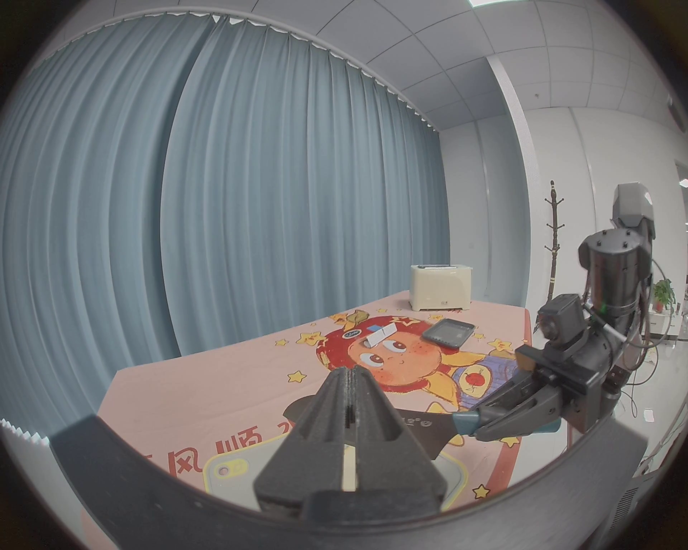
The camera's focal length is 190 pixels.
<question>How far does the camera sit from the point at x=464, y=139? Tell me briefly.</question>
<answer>2.13 m from the camera.</answer>
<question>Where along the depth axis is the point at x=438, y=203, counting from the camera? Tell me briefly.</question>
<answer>Maybe 2.31 m.</answer>
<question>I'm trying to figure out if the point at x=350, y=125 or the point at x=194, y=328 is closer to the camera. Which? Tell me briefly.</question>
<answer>The point at x=194, y=328, by the look of it.</answer>
